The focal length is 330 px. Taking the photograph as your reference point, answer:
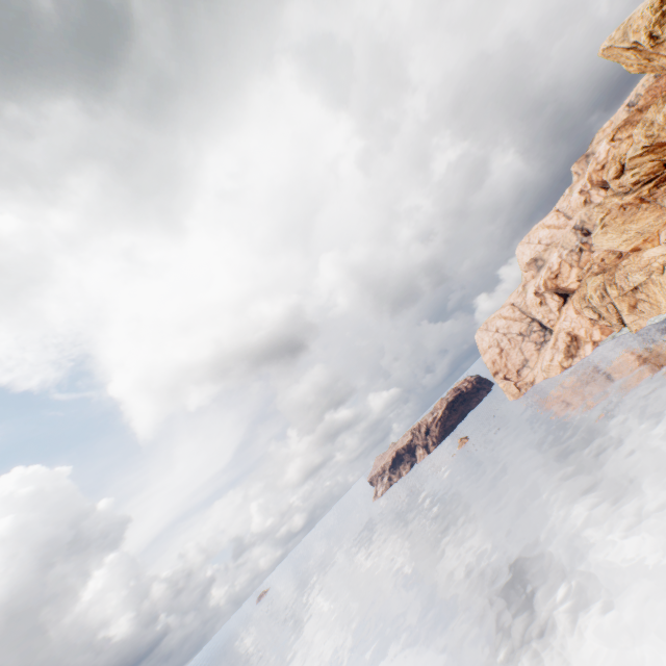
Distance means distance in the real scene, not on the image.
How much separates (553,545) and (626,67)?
76043 mm

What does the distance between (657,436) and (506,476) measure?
36564 mm

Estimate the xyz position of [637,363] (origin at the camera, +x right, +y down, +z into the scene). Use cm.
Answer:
(6421, 648, 7025)

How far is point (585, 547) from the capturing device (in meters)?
42.5

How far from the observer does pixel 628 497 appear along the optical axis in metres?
43.4

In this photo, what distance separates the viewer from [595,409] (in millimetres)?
69188

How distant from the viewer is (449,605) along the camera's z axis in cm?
5662

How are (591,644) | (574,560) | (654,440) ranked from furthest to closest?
1. (654,440)
2. (574,560)
3. (591,644)

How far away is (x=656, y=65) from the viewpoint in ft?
170

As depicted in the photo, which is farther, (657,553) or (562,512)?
(562,512)

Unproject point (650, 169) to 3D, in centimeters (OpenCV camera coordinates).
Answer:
(6862, -3538, 7188)

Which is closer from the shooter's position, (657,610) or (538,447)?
(657,610)

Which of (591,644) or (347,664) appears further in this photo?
(347,664)

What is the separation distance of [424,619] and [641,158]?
335ft

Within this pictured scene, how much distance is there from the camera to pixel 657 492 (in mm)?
40312

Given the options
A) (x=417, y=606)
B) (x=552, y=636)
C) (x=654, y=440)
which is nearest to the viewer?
(x=552, y=636)

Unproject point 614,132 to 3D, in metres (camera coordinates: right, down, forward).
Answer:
(66.15, -47.07, 78.25)

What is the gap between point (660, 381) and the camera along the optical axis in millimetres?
58312

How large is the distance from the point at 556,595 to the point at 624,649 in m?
11.2

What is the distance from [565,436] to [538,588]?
36.9 metres

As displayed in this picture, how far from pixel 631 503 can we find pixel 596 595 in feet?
43.0

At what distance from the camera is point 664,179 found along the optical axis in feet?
238

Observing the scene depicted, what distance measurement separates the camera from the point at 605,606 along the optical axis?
3438cm
